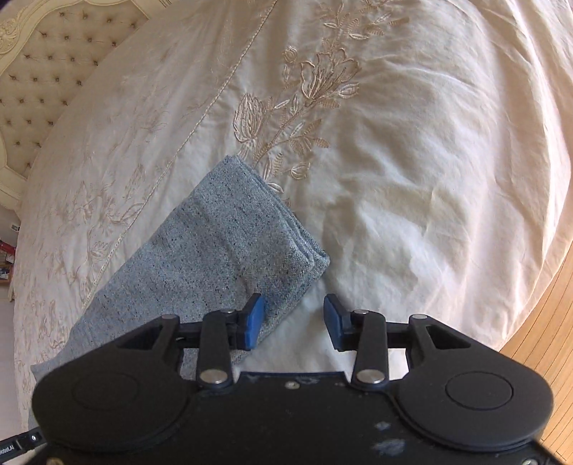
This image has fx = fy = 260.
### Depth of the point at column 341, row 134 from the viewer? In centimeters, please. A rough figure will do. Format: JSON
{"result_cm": 18}

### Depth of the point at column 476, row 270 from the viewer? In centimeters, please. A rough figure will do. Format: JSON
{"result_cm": 15}

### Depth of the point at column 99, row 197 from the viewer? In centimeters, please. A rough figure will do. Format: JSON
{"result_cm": 38}

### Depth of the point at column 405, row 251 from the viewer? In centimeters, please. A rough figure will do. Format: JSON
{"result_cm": 16}

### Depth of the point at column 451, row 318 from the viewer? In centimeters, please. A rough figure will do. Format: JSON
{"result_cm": 15}

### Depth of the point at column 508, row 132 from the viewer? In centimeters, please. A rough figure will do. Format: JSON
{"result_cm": 14}

